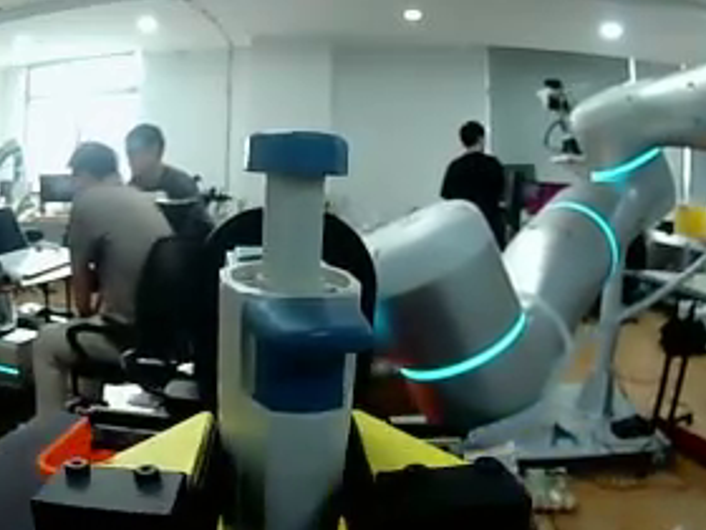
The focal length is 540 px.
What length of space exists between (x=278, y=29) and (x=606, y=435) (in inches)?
167.26

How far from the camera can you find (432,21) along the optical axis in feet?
14.145

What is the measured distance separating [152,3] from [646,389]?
4415 mm

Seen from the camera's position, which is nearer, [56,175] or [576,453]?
[576,453]

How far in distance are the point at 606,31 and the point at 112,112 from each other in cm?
503.5

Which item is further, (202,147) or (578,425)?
(202,147)

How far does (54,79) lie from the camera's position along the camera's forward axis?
504.6 cm

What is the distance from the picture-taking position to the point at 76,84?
505.9 cm

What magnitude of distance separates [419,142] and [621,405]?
3.497m

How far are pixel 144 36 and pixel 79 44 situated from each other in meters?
0.734

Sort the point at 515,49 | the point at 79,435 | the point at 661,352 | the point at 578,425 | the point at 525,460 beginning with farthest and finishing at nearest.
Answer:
the point at 515,49 > the point at 661,352 > the point at 578,425 > the point at 525,460 > the point at 79,435

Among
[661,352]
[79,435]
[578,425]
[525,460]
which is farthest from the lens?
[661,352]

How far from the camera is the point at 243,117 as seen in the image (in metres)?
5.118

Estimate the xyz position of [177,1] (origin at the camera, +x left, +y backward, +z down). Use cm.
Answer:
(131.3, -361.0, -203.3)

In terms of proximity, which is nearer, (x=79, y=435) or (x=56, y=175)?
(x=79, y=435)

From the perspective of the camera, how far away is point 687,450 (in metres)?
2.001

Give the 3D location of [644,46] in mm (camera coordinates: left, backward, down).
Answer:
(-2989, -4465, -2061)

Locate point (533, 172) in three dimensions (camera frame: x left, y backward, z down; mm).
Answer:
(-1847, -5175, -893)

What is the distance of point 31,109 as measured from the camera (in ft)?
16.714

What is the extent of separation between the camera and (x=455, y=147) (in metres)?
5.177

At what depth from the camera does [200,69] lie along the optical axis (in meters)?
5.060

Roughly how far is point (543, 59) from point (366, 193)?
235.4cm

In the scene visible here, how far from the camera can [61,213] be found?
4.907 m
